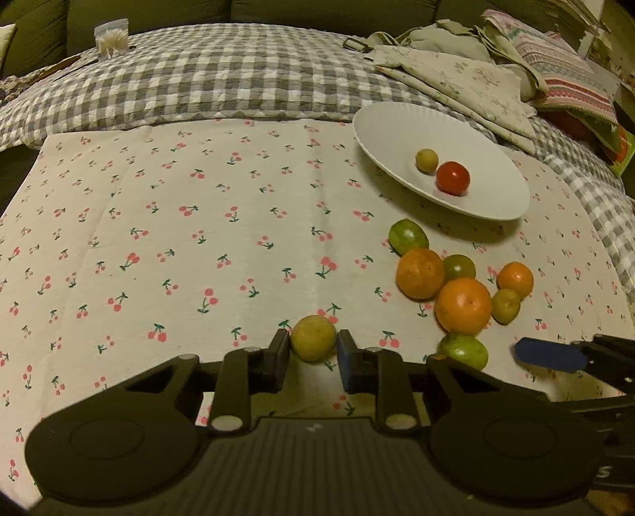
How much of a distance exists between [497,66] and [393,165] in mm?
435

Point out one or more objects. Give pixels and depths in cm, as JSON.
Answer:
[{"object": "white plate", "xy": [397, 131], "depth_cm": 31.9}, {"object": "yellow-green fruit", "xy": [314, 337], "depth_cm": 14.4}, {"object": "checked quilt", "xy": [199, 79], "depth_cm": 29.9}]

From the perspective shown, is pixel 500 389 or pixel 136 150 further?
pixel 136 150

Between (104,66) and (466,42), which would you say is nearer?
(104,66)

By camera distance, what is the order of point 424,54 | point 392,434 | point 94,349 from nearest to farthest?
1. point 392,434
2. point 94,349
3. point 424,54

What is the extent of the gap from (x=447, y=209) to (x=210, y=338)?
248 millimetres

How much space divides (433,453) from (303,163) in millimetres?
274

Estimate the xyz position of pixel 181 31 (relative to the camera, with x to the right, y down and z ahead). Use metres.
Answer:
(-0.315, -0.565, 0.486)

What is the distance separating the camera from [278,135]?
1.018ft

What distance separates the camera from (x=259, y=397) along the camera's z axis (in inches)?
6.13

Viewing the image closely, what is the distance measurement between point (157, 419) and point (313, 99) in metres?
0.365

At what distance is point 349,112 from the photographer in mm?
332

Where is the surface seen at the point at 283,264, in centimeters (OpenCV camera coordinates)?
(-2.1, -0.2, 21.2)

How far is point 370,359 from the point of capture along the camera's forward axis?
0.356ft

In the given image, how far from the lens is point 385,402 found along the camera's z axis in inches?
2.77

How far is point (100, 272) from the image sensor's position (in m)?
0.188

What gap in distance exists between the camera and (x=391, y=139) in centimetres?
31.0

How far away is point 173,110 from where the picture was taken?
0.982ft
